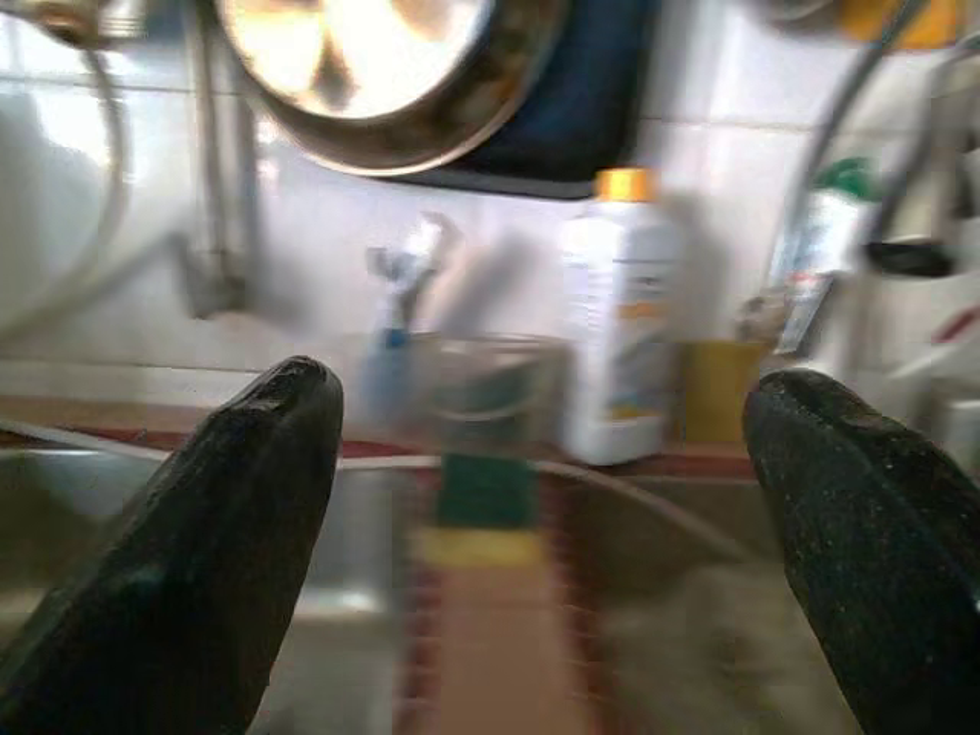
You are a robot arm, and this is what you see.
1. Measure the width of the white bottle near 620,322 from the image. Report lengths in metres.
0.075 m
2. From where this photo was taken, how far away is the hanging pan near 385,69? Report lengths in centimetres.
The camera is 42.5 cm from the hanging pan near 385,69.
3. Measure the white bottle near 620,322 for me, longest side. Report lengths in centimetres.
Around 22.3 cm, longest side.
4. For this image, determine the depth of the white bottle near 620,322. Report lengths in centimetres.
The depth is 45.0 cm.
